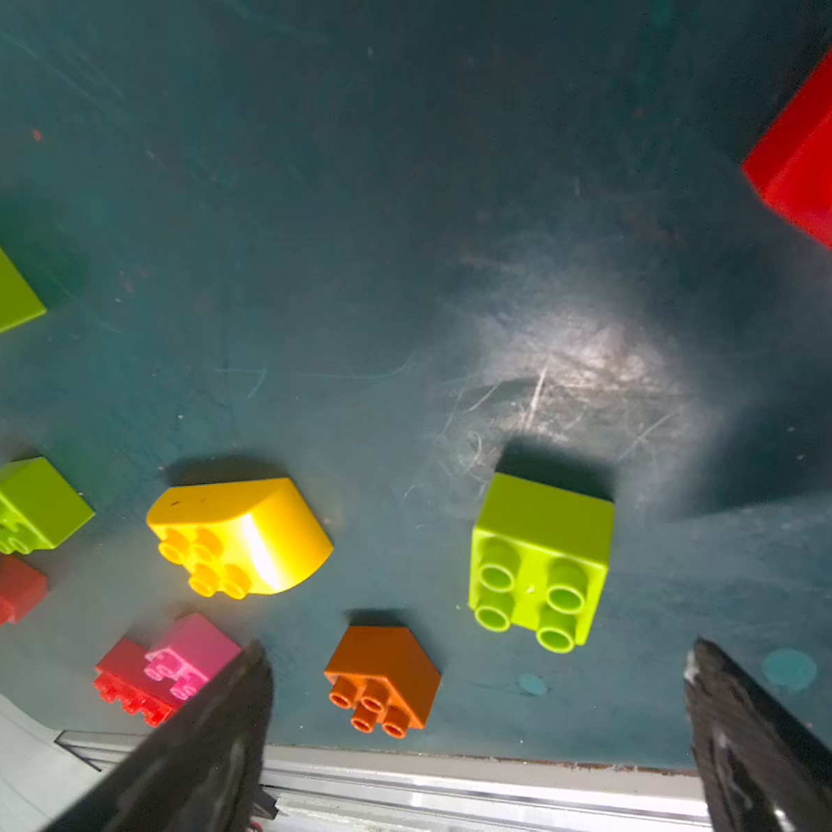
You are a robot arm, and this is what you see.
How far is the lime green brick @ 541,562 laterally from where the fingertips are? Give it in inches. 0.6 inches right
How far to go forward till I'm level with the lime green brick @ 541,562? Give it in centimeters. approx. 1.9 centimeters
